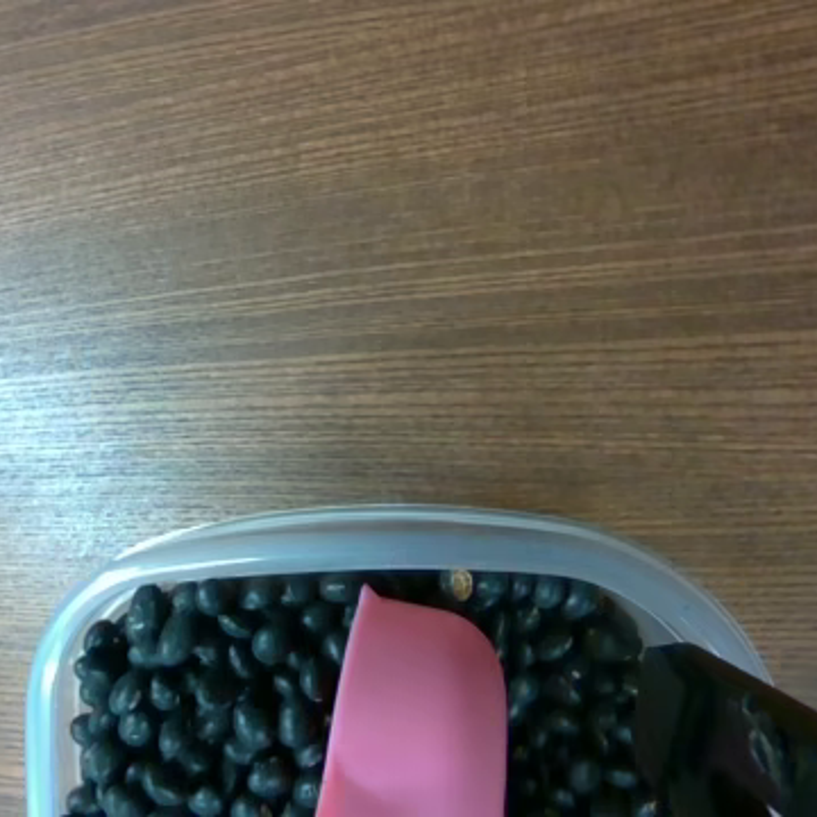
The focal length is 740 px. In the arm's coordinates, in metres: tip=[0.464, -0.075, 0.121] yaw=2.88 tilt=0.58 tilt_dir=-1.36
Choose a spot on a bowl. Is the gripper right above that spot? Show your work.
Bowl: at (371, 536)
Going straight down, the gripper lands at: (394, 591)
Error right in the image ≈ -0.005 m
Error up in the image ≈ 0.013 m
Image right, in the arm's axes = (cos(yaw), sin(yaw)) = (cos(2.88), sin(2.88)) = (-0.966, 0.259)
Image up, in the arm's axes = (-sin(yaw), cos(yaw)) = (-0.259, -0.966)
Move = error right × image right + error up × image up = -0.005 × (-0.966, 0.259) + 0.013 × (-0.259, -0.966) = (0.001, -0.014) m
Goal = tip + move = (0.464, -0.075) + (0.001, -0.014) = (0.465, -0.089) m
Distance to move = √(0.001² + (-0.014)²) = 0.014 m
Lined up (within 0.02 m)? 0.014 < 0.02, so yes
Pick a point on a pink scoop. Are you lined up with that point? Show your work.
Pink scoop: at (416, 734)
Going straight down, the gripper lands at: (394, 591)
Error right in the image ≈ 0.006 m
Error up in the image ≈ -0.024 m
Image right, in the arm's axes = (cos(yaw), sin(yaw)) = (cos(2.88), sin(2.88)) = (-0.966, 0.259)
Image up, in the arm's axes = (-sin(yaw), cos(yaw)) = (-0.259, -0.966)
Move = error right × image right + error up × image up = 0.006 × (-0.966, 0.259) + (-0.024) × (-0.259, -0.966) = (0.000, 0.025) m
Goal = tip + move = (0.464, -0.075) + (0.000, 0.025) = (0.464, -0.050) m
Distance to move = √(0.000² + 0.025²) = 0.025 m
Lined up (within 0.02 m)? 0.025 ≥ 0.02, so no
